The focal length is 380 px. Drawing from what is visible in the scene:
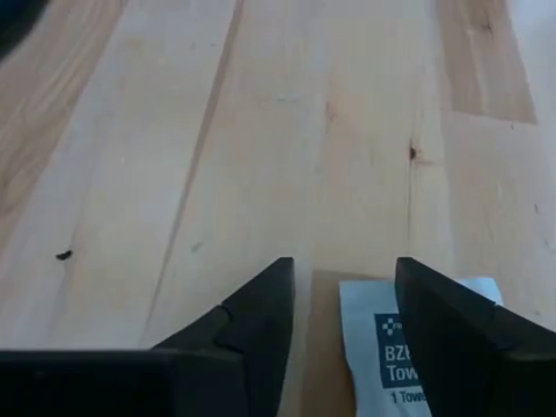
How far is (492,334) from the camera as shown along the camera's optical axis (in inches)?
2.34

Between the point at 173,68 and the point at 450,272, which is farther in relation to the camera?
the point at 173,68

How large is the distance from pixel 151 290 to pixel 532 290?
0.406 feet

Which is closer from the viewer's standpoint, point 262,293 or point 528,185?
point 262,293

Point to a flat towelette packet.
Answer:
[401,349]

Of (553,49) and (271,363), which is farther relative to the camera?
(553,49)

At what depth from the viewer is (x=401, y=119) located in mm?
147

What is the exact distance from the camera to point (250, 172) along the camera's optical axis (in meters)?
0.133

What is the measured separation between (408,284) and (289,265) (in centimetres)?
3.1

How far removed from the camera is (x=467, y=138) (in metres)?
0.145

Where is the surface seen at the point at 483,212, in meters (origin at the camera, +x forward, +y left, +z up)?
(0.131, -0.075, -0.001)

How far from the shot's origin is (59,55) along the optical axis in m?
0.151

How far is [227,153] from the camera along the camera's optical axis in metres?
0.136

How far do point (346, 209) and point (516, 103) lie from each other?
3.77 inches

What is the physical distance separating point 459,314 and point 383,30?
144mm

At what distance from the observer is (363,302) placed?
114mm

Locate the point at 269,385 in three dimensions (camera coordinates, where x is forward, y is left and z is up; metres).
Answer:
(0.075, 0.002, -0.035)

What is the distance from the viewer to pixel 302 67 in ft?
0.510
